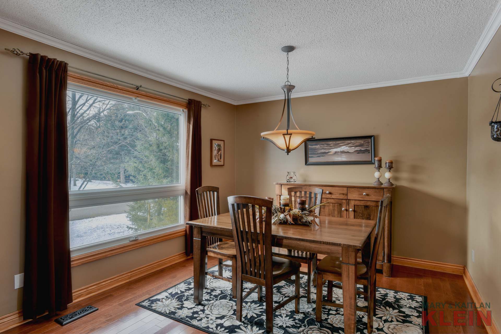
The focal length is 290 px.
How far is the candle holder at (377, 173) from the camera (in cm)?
383.0
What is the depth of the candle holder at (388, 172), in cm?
373.0
